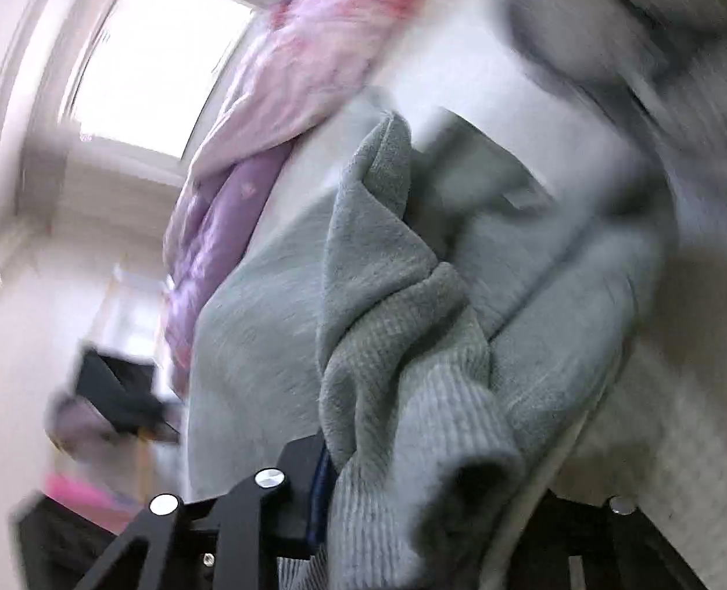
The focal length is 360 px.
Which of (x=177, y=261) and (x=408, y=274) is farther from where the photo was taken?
(x=177, y=261)

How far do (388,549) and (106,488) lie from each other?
1.898 metres

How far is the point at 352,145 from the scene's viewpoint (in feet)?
1.400

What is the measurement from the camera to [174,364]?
91.0 cm

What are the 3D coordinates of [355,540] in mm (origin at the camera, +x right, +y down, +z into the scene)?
(-3, 52, 63)

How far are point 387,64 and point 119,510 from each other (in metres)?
1.798

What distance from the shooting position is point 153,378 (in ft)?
5.473

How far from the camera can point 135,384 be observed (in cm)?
160.8

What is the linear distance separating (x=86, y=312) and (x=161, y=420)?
1.435 m

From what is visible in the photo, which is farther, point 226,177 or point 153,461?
point 153,461

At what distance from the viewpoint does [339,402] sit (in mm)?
83

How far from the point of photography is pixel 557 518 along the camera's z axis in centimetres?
6.0

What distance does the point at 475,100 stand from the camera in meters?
0.246

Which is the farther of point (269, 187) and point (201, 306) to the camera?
point (201, 306)

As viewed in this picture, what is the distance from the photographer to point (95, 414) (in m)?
1.227

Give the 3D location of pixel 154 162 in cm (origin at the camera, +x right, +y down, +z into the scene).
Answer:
(-184.4, -118.4, 260.2)

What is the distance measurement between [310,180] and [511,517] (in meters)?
0.517
